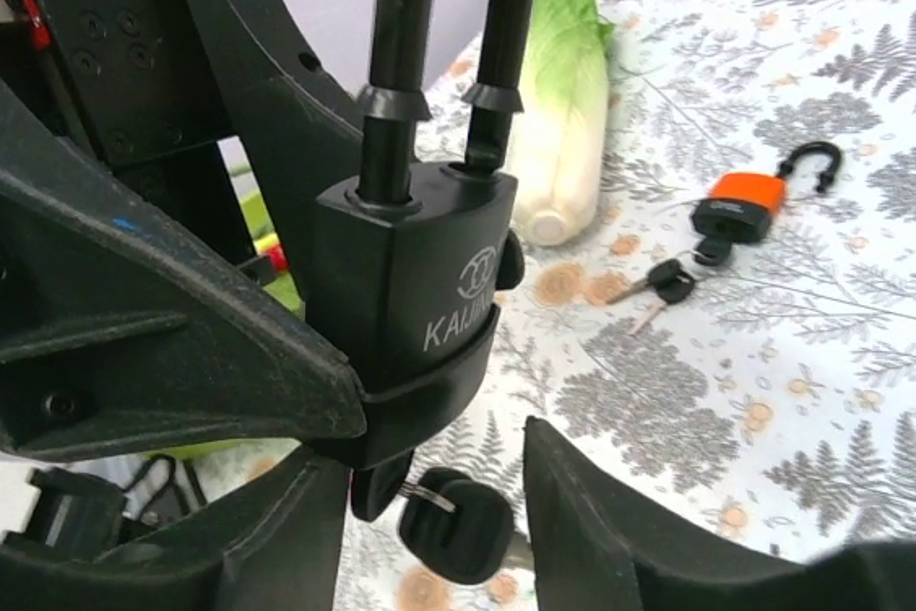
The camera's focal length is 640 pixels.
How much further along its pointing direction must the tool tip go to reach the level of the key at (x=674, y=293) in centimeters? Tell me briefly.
Looks like 21.1 cm.
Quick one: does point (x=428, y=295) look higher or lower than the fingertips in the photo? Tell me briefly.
Point (x=428, y=295) is higher in the photo.
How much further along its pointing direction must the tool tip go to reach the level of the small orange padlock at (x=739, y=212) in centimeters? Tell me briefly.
Looks like 23.5 cm.
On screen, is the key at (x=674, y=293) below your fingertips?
No.
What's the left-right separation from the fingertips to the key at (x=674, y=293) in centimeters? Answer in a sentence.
That's 15.0 cm right.
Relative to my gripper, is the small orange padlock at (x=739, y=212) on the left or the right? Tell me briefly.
Should be right.
